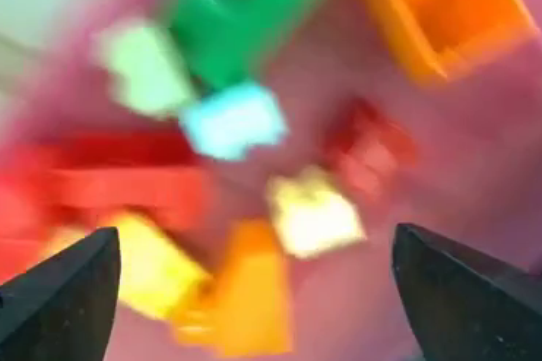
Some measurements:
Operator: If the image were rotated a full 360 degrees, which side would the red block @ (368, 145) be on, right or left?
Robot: right
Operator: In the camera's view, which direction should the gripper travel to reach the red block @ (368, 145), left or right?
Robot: right
